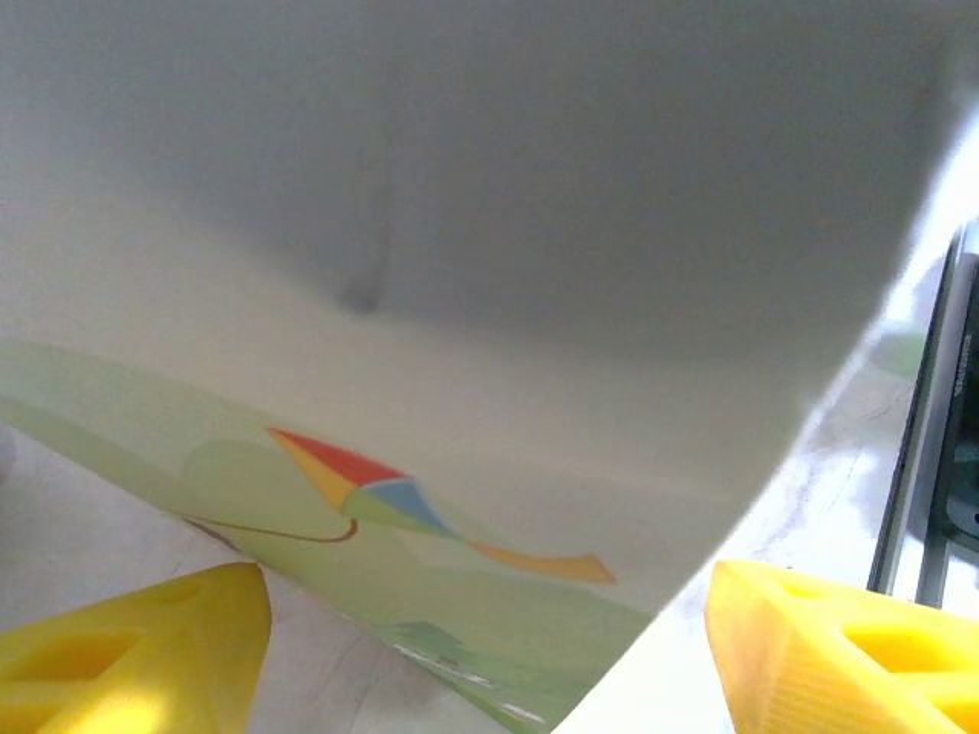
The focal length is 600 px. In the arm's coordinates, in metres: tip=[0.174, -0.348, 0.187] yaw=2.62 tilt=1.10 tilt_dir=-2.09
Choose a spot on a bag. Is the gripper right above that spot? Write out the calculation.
Bag: at (504, 230)
Spot straight below the gripper: (487, 723)
Offset right in the picture: about 0.001 m
Offset up in the picture: about -0.004 m
Picture right, in the arm's axes = (cos(yaw), sin(yaw)) = (cos(2.62), sin(2.62)) = (-0.867, 0.498)
Picture up, in the arm's axes = (-sin(yaw), cos(yaw)) = (-0.498, -0.867)
Move = offset right * picture right + offset up * picture up = 0.001 * (-0.867, 0.498) + (-0.004) * (-0.498, -0.867) = (0.001, 0.004) m
Goal = tip + move = (0.174, -0.348) + (0.001, 0.004) = (0.175, -0.344) m
Length of the move = sqrt(0.001^2 + 0.004^2) = 0.004 m
Lined up (within 0.02 m)? 0.004 < 0.02, so yes
